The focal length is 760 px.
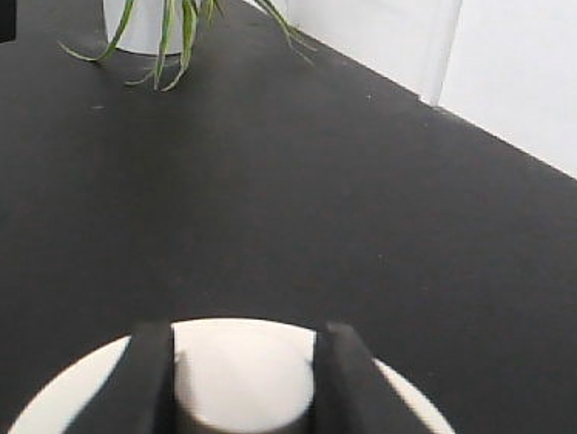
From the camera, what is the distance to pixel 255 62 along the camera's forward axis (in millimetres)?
1197

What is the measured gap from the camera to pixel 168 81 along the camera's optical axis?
1081mm

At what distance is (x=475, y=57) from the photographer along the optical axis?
105.5 centimetres

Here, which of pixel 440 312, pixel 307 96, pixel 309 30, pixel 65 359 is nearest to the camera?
pixel 65 359

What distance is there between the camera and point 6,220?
696mm

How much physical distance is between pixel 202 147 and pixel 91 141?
0.130 meters

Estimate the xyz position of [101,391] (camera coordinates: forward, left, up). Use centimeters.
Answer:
(9.7, 2.4, -2.2)

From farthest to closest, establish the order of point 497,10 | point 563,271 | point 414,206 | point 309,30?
1. point 309,30
2. point 497,10
3. point 414,206
4. point 563,271

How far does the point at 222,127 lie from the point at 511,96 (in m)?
0.383

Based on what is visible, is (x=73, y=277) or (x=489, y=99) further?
(x=489, y=99)

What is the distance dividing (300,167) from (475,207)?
199 millimetres

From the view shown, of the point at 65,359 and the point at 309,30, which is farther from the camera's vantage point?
the point at 309,30

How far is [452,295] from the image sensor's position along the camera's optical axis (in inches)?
26.76

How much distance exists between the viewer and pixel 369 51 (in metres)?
1.251

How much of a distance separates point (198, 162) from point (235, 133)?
0.327 ft

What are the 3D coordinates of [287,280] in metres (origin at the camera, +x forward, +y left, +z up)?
(0.668, 0.000, -0.055)

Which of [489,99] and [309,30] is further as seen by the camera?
[309,30]

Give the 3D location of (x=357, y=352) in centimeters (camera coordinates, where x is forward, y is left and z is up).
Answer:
(11.1, -1.0, -2.0)

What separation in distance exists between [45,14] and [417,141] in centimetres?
71.3

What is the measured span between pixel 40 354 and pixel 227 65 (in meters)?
0.718

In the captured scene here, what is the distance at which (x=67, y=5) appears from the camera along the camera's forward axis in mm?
1360

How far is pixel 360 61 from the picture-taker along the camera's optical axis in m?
1.273

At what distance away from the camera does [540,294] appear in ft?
2.298
